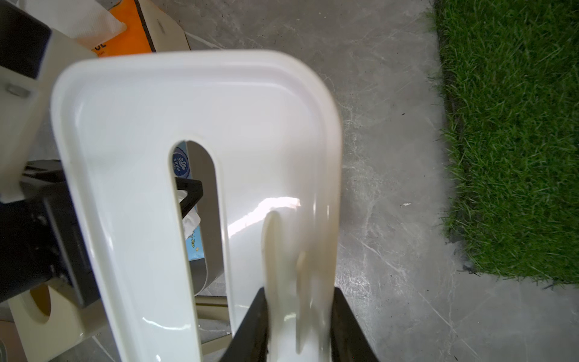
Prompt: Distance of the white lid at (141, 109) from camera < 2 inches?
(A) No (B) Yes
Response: (A) No

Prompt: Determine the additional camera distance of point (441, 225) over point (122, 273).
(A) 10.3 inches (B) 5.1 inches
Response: (B) 5.1 inches

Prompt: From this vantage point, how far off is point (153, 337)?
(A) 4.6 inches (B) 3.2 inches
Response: (A) 4.6 inches

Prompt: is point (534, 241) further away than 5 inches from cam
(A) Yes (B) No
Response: (A) Yes

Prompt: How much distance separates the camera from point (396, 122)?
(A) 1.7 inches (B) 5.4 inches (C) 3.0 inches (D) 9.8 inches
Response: (D) 9.8 inches

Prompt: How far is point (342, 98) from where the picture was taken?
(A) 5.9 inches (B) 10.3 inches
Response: (B) 10.3 inches

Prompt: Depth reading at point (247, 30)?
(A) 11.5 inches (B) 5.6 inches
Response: (A) 11.5 inches

